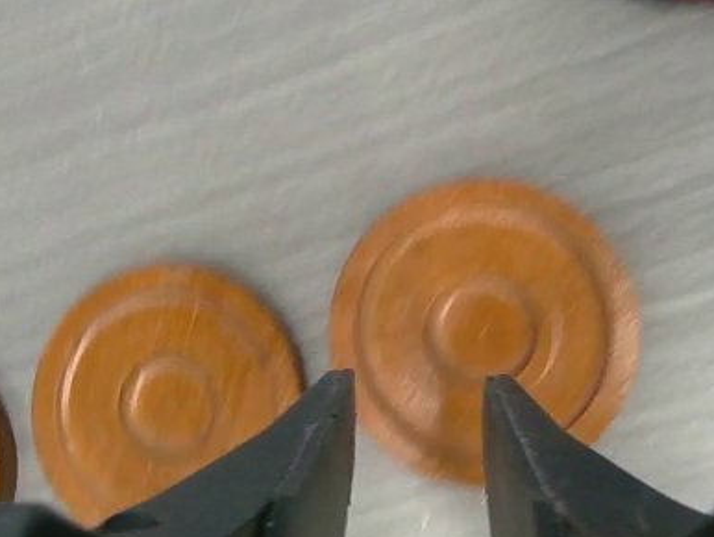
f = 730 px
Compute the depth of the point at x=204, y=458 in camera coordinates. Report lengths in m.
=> 0.275 meters
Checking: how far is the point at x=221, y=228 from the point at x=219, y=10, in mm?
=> 89 millimeters
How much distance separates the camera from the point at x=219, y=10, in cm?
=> 30.4 centimeters
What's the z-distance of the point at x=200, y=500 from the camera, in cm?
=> 8.3 centimeters
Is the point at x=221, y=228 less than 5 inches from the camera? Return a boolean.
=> false
